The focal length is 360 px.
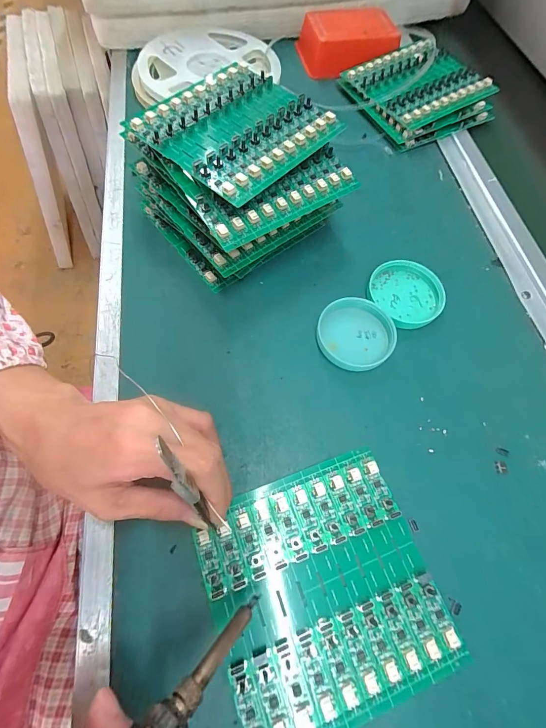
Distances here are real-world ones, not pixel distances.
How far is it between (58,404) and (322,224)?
0.934 ft

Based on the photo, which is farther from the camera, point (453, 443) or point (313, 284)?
point (313, 284)

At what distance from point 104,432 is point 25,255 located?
136.6cm

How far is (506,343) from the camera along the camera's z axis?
12.69 inches

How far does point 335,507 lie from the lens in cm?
26.1

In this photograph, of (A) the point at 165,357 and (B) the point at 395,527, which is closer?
(B) the point at 395,527

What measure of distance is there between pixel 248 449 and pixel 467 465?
0.540 feet

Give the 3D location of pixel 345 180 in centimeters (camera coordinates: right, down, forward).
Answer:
(6.2, -16.2, 30.1)

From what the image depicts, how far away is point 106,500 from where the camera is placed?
21.1 cm

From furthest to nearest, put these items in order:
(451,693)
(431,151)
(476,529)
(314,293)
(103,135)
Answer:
(103,135), (431,151), (314,293), (476,529), (451,693)

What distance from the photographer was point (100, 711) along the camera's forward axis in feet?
0.571

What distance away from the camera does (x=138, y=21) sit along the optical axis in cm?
42.8

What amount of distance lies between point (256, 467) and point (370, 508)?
85mm

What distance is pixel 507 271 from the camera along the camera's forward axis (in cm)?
35.3

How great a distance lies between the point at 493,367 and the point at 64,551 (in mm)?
410

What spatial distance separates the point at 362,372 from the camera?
0.992 feet

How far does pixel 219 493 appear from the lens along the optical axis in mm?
211

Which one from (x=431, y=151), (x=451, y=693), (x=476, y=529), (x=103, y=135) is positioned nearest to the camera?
(x=451, y=693)

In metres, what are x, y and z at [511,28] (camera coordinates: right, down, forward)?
(0.334, -0.475, 0.478)

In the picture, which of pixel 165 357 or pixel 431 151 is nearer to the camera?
pixel 165 357

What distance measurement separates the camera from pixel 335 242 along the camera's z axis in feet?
1.162

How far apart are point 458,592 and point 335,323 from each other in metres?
0.204

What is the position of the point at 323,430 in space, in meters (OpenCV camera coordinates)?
(0.038, 0.048, 0.283)
